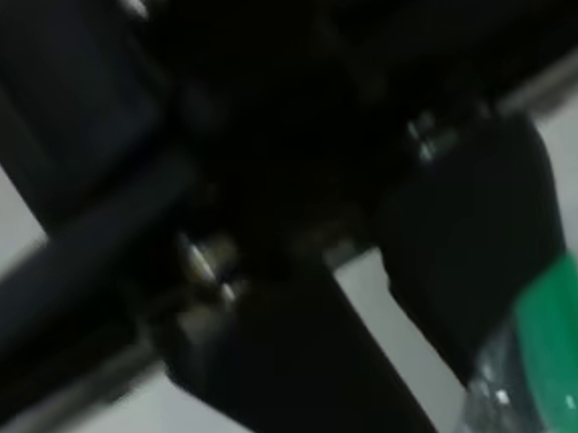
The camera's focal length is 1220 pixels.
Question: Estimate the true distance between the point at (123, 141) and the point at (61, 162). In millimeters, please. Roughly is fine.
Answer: Roughly 8 millimetres

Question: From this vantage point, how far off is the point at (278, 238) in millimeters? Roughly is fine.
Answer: Roughly 143 millimetres

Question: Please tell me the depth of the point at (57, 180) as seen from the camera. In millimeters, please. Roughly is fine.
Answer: Roughly 142 millimetres

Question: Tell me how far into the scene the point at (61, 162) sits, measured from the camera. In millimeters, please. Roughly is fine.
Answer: Roughly 142 millimetres

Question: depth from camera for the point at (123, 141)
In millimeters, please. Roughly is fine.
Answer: Roughly 141 millimetres

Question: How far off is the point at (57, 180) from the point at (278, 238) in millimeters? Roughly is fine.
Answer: Roughly 26 millimetres

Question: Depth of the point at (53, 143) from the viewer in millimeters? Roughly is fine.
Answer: Roughly 143 millimetres

